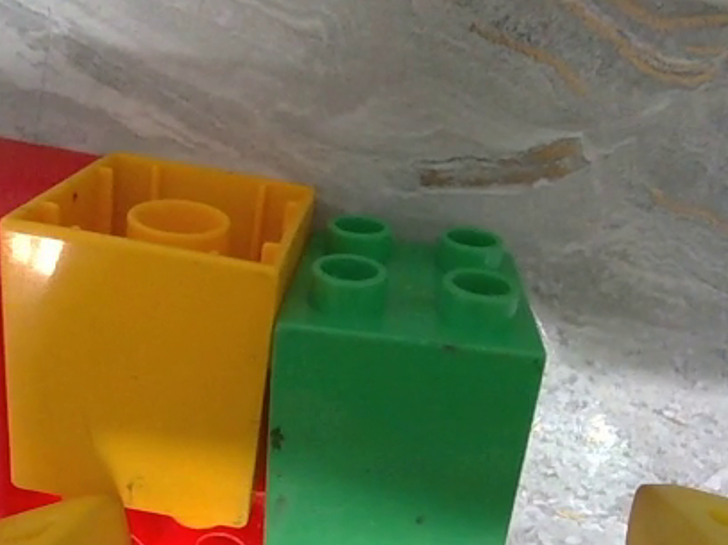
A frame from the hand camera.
In the wrist camera image, which vertical direction is the larger green brick at (408, 363) from the orange-yellow brick at (145, 270)? Reply with down or up.

Down.

To be horizontally centred in the wrist-camera photo, does the orange-yellow brick at (145, 270) need to move right or left?

Right.

From this view, does the orange-yellow brick at (145, 270) appear narrower than 0.53 inches?

No.

left or right: which way does the orange-yellow brick at (145, 270) go to reach the larger green brick at (408, 363)?

Right.

